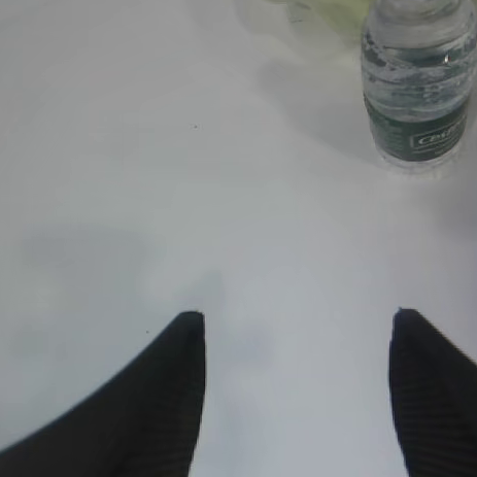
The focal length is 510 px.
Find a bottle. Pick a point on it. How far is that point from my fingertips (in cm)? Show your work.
Where the fingertips would meet: at (296, 346), depth ~ 12.0 cm
Bottle: at (420, 33), depth ~ 22.3 cm
Forward = object depth - fingertip depth = 22.3 - 12.0 = 10.3 cm
Right of the fingertips ~ 5.6 cm
Down from the fingertips ~ -11.0 cm
Total distance = sqrt(forward**2 + right**2 + down**2) = sqrt(10.3**2 + 5.6**2 + (-11.0)**2) = 16.1 cm
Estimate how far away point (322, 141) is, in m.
0.377
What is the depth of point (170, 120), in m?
0.417
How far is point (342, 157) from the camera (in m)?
0.369
